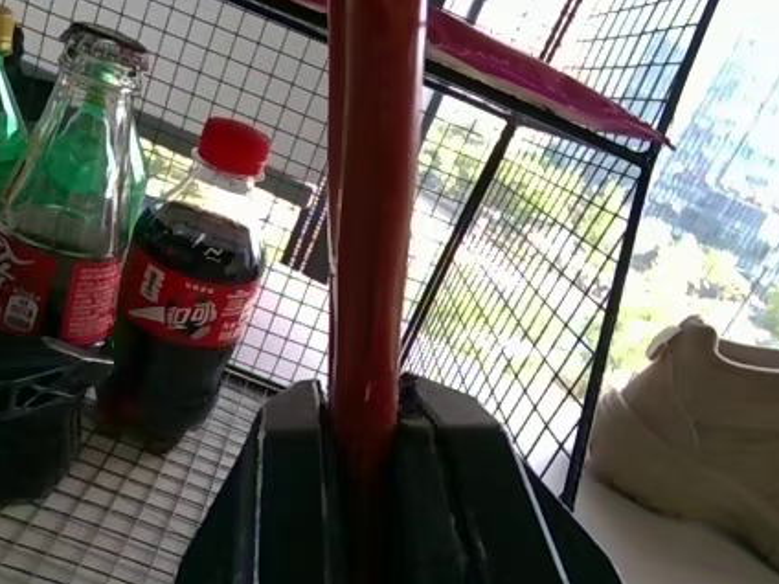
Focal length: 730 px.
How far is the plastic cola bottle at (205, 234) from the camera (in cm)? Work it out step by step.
Real span ~ 14.6 cm
Opposite edges: (138, 436), (242, 124)
Apparent span = sqrt((242 - 138)**2 + (436 - 124)**2) = 329 px
Distance = focal length * real span / apparent span = 730 * 14.6 / 329 = 32.4 cm
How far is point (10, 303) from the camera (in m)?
0.248
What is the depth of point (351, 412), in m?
0.075
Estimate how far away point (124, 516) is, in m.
0.298
